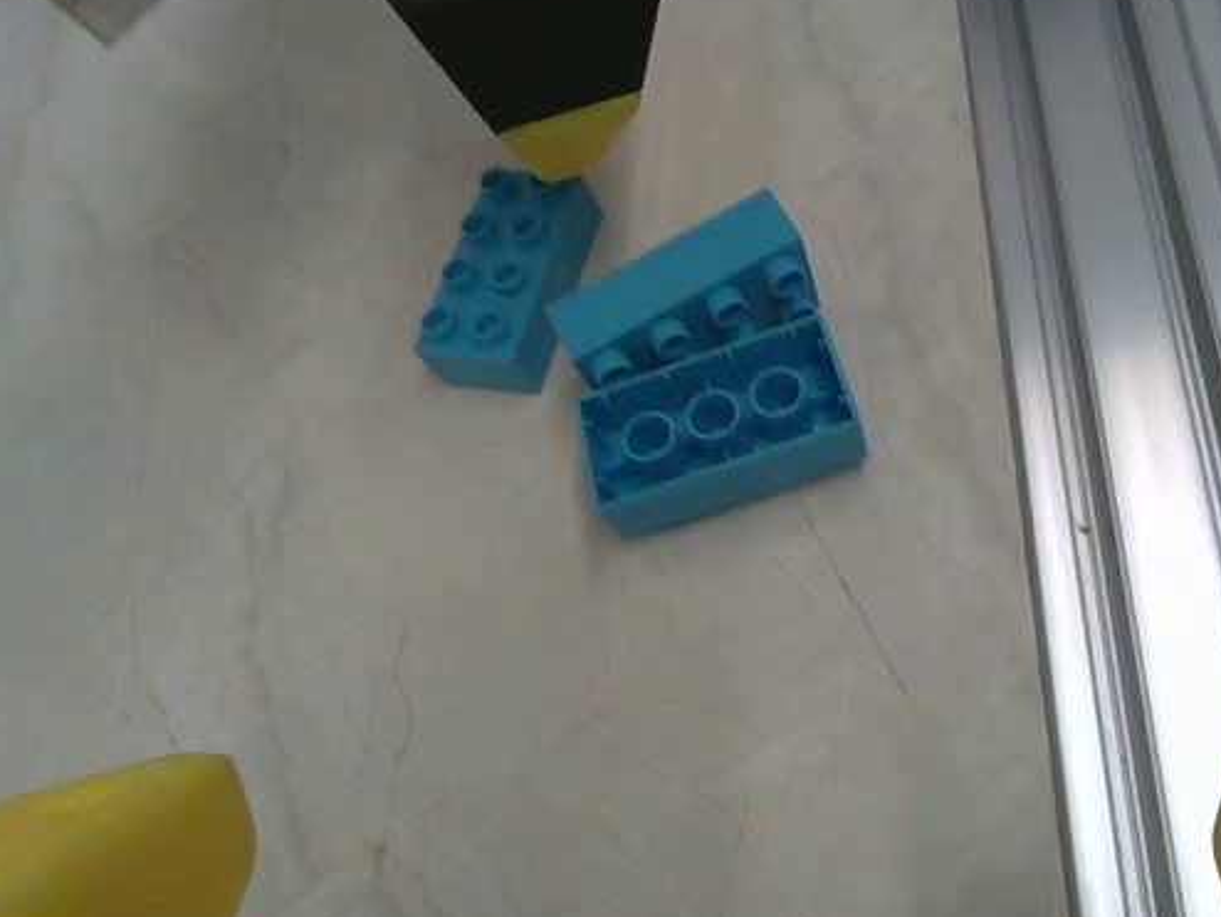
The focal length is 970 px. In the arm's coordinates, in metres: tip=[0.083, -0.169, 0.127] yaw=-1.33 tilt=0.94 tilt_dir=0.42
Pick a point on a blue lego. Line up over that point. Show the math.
Blue lego: at (527, 233)
Spot straight below the gripper: (870, 869)
Gap right in the image ≈ -0.081 m
Gap up in the image ≈ 0.161 m
Image right, in the arm's axes = (cos(yaw), sin(yaw)) = (cos(-1.33), sin(-1.33)) = (0.238, -0.971)
Image up, in the arm's axes = (-sin(yaw), cos(yaw)) = (0.971, 0.238)
Move = gap right · image right + gap up · image up = -0.081 · (0.238, -0.971) + 0.161 · (0.971, 0.238) = (0.137, 0.117) m
Target = tip + move = (0.083, -0.169) + (0.137, 0.117) = (0.220, -0.052) m
Length of the move = √(0.137² + 0.117²) = 0.180 m
Already lined up (within 0.02 m)? 0.180 ≥ 0.02, so no
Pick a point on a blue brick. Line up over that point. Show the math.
Blue brick: at (742, 423)
Spot straight below the gripper: (870, 869)
Gap right in the image ≈ -0.022 m
Gap up in the image ≈ 0.096 m
Image right, in the arm's axes = (cos(yaw), sin(yaw)) = (cos(-1.33), sin(-1.33)) = (0.238, -0.971)
Image up, in the arm's axes = (-sin(yaw), cos(yaw)) = (0.971, 0.238)
Move = gap right · image right + gap up · image up = -0.022 · (0.238, -0.971) + 0.096 · (0.971, 0.238) = (0.088, 0.044) m
Target = tip + move = (0.083, -0.169) + (0.088, 0.044) = (0.171, -0.125) m
Length of the move = √(0.088² + 0.044²) = 0.098 m
Already lined up (within 0.02 m)? 0.098 ≥ 0.02, so no
